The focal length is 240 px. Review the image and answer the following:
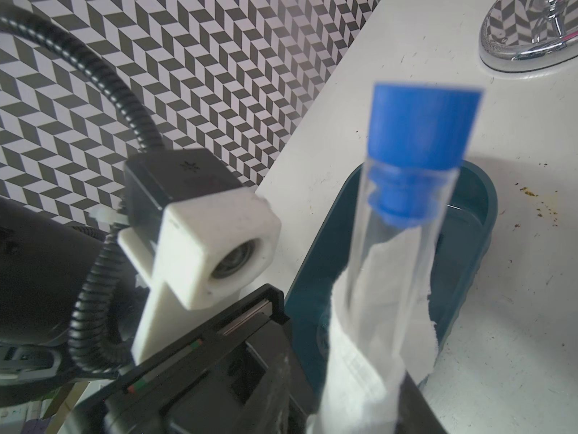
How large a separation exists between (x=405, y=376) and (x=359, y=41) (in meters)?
0.65

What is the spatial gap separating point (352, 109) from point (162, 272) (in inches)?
18.15

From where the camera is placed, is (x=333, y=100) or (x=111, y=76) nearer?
(x=111, y=76)

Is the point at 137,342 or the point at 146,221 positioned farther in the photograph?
the point at 137,342

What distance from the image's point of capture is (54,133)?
0.46 m

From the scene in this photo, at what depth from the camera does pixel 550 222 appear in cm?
18.4

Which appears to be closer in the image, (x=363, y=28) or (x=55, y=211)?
(x=55, y=211)

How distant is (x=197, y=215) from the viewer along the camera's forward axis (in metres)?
0.07

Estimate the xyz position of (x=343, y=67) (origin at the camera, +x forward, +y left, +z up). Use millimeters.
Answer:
(553, -129, 316)

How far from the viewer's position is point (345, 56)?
1.851 ft

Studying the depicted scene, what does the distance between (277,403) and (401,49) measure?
0.54 m

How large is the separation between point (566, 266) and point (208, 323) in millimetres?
263

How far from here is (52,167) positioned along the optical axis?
0.47 metres

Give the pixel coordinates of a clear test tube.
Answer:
(404,224)

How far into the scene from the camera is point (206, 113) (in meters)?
0.53

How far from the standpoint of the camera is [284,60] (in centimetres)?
55.3

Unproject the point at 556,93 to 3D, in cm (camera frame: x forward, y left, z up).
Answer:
(22.3, -27.6, 12.0)

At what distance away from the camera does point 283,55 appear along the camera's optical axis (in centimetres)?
54.9
